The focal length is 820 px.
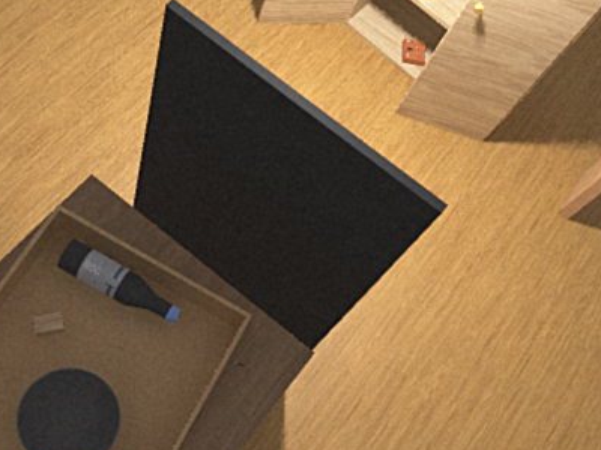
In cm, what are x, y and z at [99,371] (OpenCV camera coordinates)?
(-35.0, 25.6, 139.3)

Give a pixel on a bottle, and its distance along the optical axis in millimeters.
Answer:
(113, 279), 1410 millimeters

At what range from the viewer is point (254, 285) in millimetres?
1912

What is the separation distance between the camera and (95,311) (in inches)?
56.56

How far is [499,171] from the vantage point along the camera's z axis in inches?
108.13

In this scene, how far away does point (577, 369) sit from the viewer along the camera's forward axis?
8.210 feet

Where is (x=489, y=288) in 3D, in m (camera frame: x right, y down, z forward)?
(0.566, 0.196, 2.545)

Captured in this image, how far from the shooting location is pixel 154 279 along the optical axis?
148.6 cm

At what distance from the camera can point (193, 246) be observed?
196.5 centimetres

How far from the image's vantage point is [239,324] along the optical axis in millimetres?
1474

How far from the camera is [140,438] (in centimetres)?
136.3
